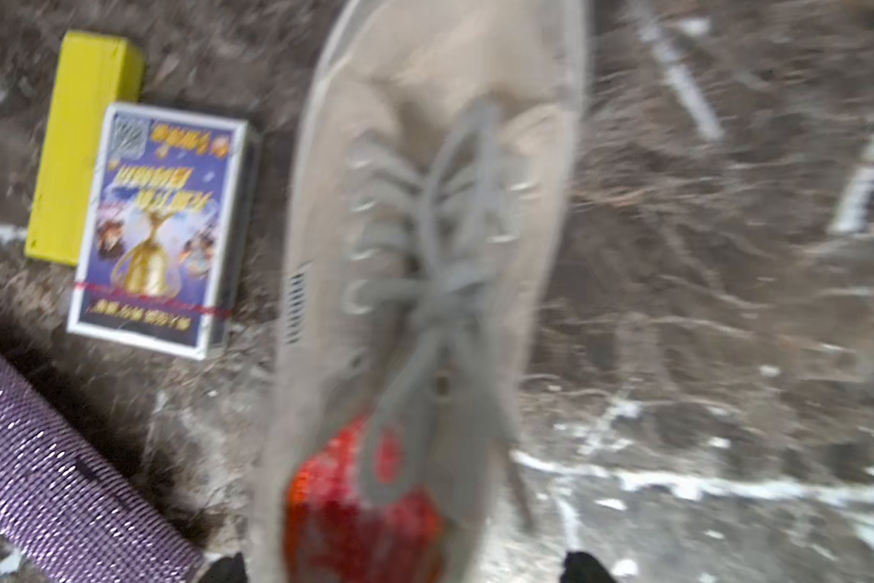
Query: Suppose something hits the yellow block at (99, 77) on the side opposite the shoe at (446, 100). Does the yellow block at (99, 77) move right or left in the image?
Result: right
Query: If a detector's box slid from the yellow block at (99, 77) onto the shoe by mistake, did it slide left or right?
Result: right
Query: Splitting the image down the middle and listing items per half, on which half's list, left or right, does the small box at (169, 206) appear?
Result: left
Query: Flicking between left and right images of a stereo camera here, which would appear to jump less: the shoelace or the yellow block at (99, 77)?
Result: the yellow block
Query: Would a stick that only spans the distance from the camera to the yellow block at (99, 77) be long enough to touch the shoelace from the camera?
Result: yes
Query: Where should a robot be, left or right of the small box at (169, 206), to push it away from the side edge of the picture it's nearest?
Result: left
